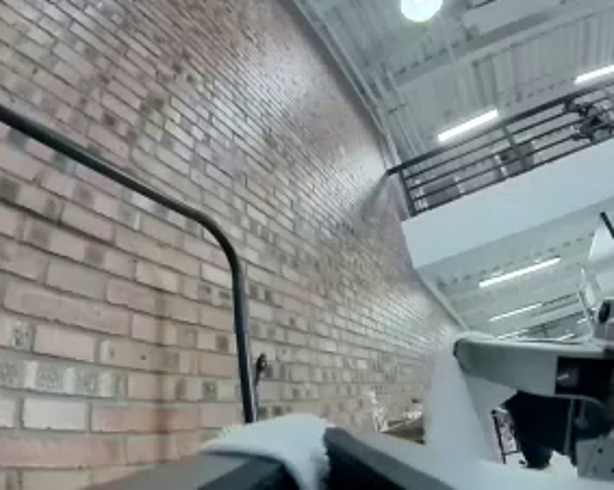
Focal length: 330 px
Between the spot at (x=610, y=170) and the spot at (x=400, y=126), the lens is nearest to the spot at (x=610, y=170).
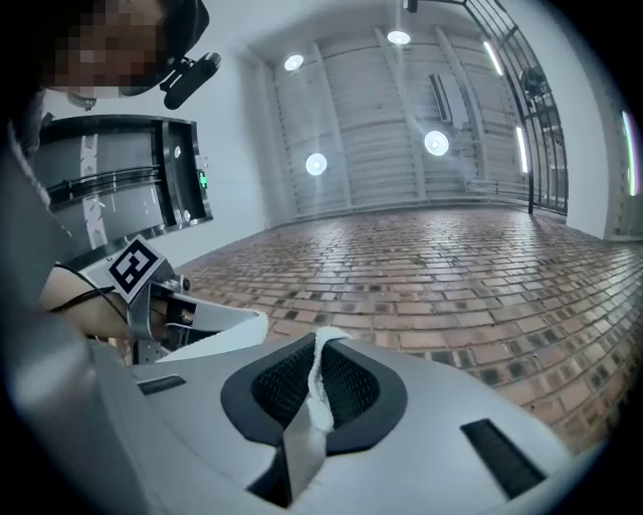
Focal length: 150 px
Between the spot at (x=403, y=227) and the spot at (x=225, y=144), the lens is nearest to the spot at (x=403, y=227).
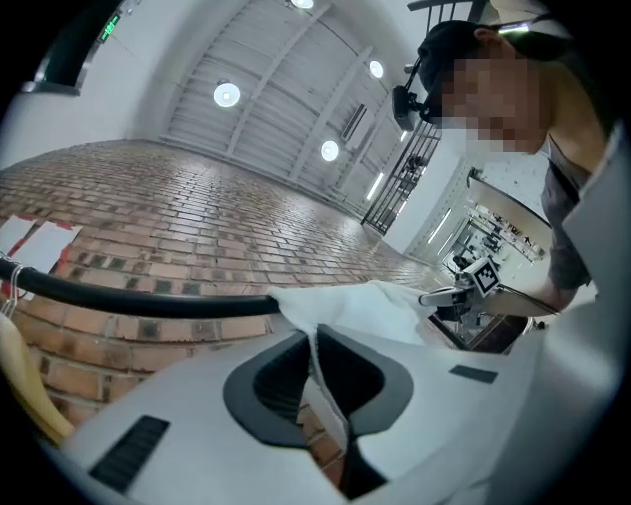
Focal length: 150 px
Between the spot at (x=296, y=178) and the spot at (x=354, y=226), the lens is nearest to the spot at (x=354, y=226).
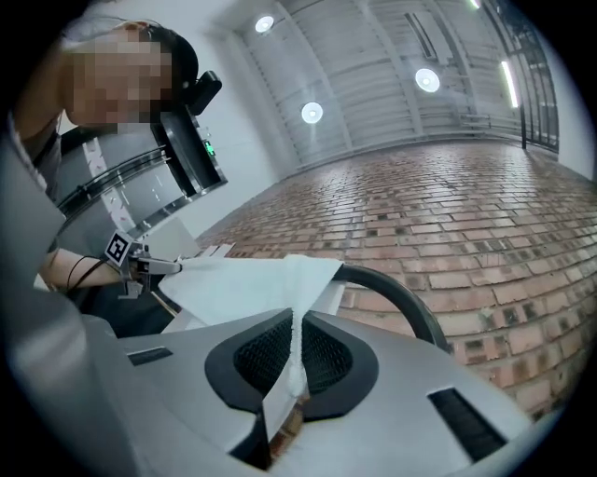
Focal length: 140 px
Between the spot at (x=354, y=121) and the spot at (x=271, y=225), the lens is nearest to the spot at (x=271, y=225).
